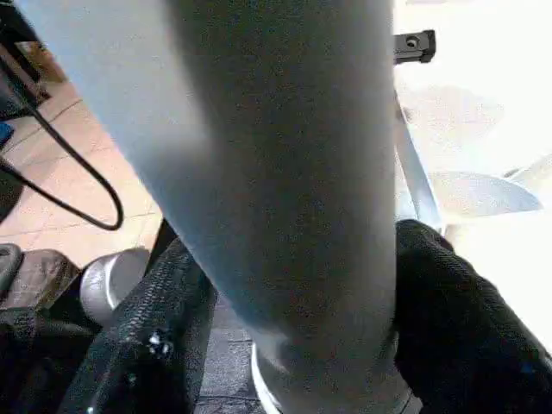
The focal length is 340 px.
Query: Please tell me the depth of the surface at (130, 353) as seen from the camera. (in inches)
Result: The surface at (130, 353) sits about 2.3 inches away.
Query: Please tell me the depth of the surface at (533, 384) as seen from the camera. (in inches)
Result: The surface at (533, 384) sits about 2.2 inches away.
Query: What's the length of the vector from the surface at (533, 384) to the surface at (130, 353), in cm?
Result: 6.8 centimetres or so.
